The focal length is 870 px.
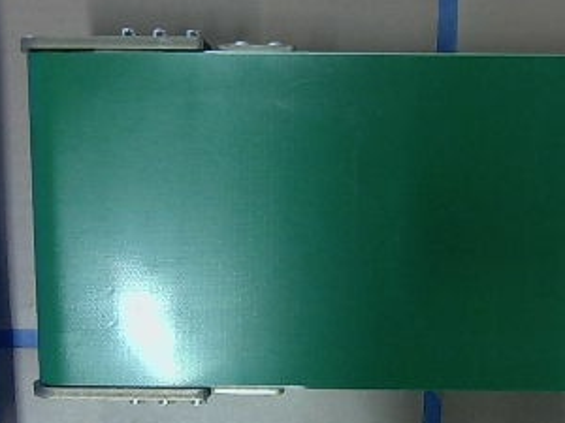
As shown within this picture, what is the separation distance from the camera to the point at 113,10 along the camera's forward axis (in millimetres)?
467

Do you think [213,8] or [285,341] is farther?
[213,8]

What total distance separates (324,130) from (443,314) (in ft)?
0.32

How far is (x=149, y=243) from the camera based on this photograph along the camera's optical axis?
0.40 m

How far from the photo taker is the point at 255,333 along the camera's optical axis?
39.4cm

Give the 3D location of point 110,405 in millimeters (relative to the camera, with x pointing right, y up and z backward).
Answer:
(-93, -105, -473)

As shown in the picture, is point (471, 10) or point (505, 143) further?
point (471, 10)

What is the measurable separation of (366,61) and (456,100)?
0.142 ft

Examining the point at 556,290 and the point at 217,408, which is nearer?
the point at 556,290

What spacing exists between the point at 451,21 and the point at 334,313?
16.8cm

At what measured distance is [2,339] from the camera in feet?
1.56

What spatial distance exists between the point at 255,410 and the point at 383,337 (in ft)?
0.36

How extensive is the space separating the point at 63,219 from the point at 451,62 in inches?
7.31

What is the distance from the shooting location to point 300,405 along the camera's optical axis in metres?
0.46

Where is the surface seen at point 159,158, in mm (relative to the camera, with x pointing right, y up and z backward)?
(-54, 23, -397)

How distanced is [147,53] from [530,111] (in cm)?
16.9

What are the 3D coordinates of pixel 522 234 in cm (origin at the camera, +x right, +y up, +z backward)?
(10.7, -1.0, -38.4)

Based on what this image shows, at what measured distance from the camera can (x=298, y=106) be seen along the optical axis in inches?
15.39

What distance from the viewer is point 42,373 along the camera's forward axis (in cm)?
40.4

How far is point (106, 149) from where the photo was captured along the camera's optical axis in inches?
15.72

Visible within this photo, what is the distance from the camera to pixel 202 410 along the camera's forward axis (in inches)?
18.46
